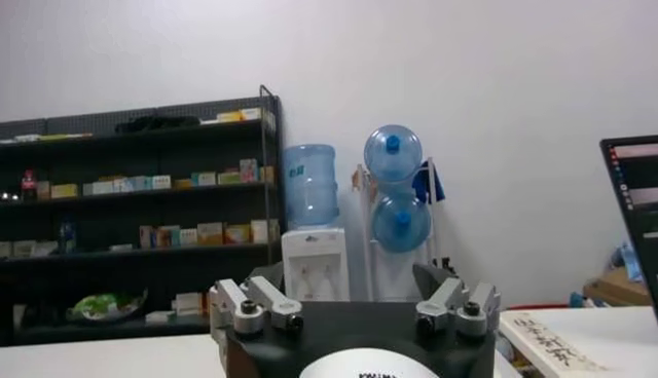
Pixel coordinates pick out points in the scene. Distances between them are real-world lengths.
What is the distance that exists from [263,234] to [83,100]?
1516mm

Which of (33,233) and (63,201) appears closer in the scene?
(63,201)

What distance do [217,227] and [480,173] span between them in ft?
4.973

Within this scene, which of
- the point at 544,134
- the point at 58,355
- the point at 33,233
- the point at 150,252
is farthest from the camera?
the point at 33,233

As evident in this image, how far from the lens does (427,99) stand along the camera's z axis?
1954 millimetres

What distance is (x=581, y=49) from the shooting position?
189.2 cm

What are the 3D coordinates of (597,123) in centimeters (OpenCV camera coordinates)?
(148.9, -38.9, 187.9)

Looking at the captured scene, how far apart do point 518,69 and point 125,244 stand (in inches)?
99.82

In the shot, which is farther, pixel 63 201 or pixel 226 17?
pixel 226 17

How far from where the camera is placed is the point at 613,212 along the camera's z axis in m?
1.863

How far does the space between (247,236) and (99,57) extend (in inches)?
59.42

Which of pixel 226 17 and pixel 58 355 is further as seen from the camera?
pixel 226 17

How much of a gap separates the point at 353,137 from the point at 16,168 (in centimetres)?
210.3

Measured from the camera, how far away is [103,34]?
83.53 inches

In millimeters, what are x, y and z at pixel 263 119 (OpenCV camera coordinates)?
(-348, -375, 1726)

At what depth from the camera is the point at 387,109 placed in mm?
1970

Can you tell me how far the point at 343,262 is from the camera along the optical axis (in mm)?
1569

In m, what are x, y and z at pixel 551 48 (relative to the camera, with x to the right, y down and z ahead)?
(1.246, -0.821, 1.905)

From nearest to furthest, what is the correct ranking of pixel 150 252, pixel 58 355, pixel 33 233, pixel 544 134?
pixel 58 355 → pixel 150 252 → pixel 544 134 → pixel 33 233

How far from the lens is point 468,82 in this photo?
1937 mm

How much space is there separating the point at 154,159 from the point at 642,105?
2812 mm

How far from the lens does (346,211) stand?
1.973 metres

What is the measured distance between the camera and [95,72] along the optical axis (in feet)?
6.953
